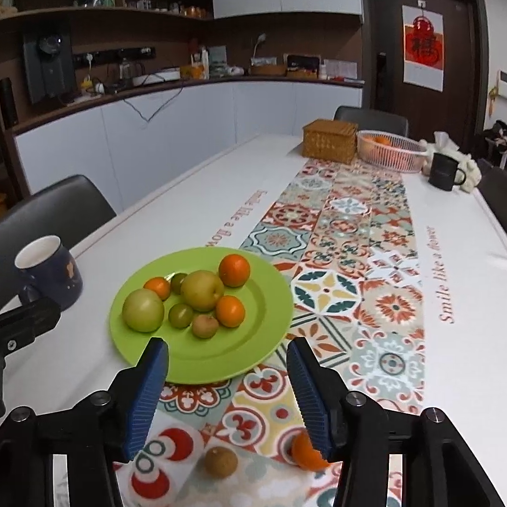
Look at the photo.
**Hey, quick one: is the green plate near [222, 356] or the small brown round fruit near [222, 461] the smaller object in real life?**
The small brown round fruit

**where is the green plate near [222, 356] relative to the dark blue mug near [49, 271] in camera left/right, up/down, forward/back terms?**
22.6 centimetres right; 8.6 centimetres down; 4.1 centimetres back

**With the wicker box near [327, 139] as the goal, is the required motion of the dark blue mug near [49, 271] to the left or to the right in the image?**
Right

